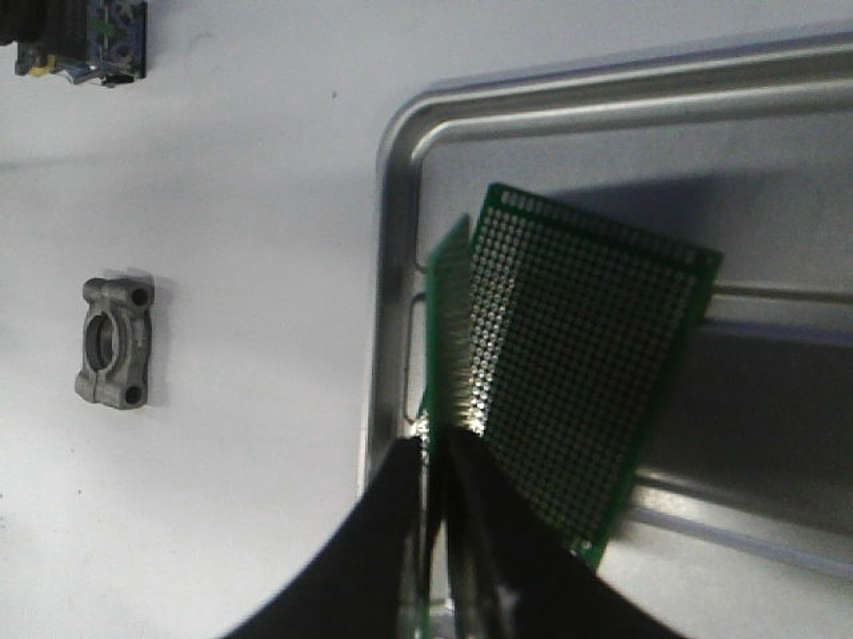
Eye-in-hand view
Query: From fingertips to the green circuit board located at x=452, y=361, what's the distance? Roughly is fine. Answer in a sentence.
Result: The gap between the jaw tips and the green circuit board located at x=452, y=361 is about 2 cm.
Query: With a tolerance of 0.79 cm, is the gripper pointed at the tray located at x=396, y=266?
Result: No
Query: How far is the tray located at x=396, y=266 in front of your fingers, counting only the direction they point? Roughly is fine. Answer in a sentence.
Result: Counting only the direction the gripper points, the tray located at x=396, y=266 is ahead of the jaw tips by 8 cm.
